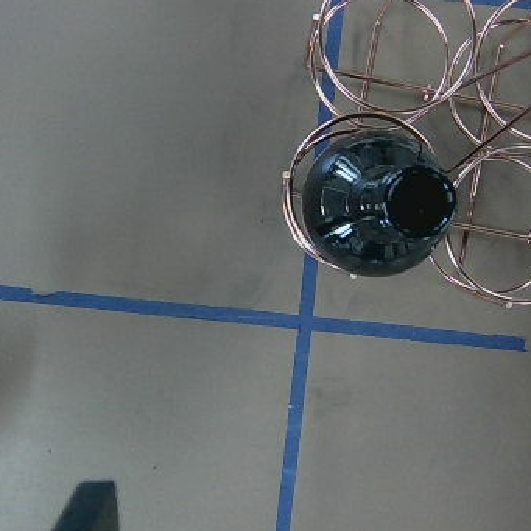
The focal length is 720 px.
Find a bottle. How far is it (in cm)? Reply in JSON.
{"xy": [377, 192], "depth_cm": 26.2}
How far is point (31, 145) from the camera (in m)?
0.499
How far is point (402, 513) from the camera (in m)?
0.497
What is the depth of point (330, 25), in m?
0.503
